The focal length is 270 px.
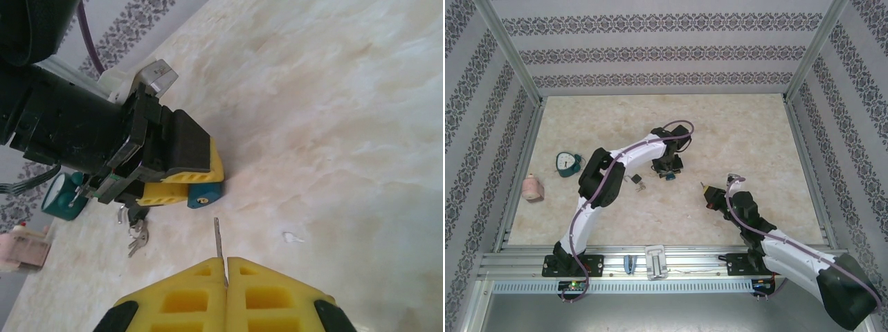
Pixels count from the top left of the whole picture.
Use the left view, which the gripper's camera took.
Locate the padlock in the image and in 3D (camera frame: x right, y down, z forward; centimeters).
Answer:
[206, 195], at (-1.4, 2.4, 24.3)

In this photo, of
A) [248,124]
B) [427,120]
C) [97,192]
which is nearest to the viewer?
[427,120]

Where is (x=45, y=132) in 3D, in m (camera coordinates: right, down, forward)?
(-0.108, -0.022, 0.165)

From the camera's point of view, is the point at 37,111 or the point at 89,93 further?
the point at 89,93

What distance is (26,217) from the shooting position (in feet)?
2.24

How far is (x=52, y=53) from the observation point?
158mm

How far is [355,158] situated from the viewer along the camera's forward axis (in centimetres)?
17.4

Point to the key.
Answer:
(218,247)

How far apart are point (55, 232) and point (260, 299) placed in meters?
0.65

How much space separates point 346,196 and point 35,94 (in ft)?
0.65

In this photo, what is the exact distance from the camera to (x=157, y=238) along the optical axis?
0.972ft

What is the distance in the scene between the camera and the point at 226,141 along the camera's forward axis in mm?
285

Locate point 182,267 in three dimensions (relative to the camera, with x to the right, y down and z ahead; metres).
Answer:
(-0.035, 0.089, 0.245)

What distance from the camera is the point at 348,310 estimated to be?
0.14 metres

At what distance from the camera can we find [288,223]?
188 mm

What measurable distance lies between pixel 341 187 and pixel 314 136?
0.05m

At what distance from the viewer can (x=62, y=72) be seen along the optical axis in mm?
804

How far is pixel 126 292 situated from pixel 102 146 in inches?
7.34

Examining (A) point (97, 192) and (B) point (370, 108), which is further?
(A) point (97, 192)
